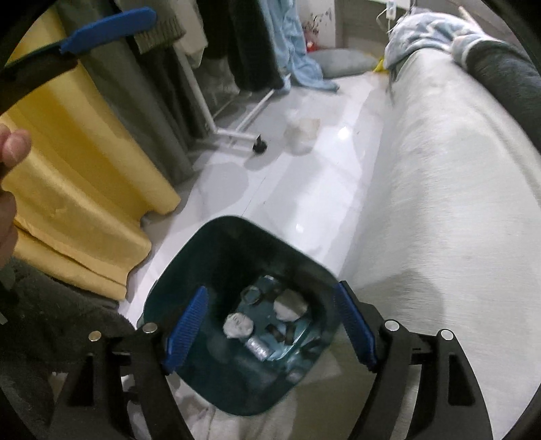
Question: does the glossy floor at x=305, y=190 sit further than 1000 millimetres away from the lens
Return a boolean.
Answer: false

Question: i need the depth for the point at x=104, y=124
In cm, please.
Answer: about 32.2 centimetres

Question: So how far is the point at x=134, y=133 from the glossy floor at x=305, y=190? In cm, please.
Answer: about 52.9 centimetres

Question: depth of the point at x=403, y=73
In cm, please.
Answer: about 39.1 centimetres

